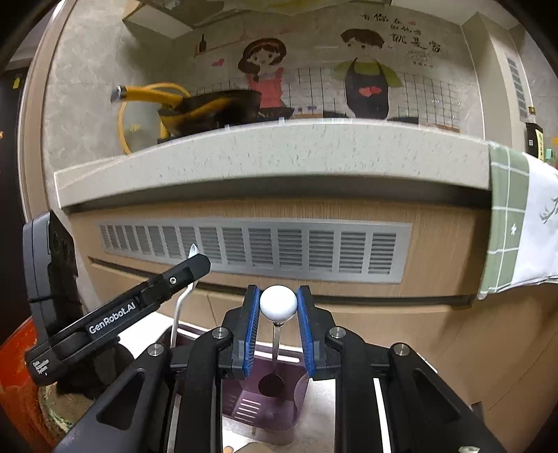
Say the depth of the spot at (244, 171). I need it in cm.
21.5 centimetres
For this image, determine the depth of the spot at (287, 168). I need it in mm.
204 millimetres
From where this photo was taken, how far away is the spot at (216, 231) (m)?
0.280 metres
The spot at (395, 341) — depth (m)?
0.279 metres
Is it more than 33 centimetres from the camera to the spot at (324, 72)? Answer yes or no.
yes
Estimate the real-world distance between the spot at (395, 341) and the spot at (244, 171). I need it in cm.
33.3 centimetres
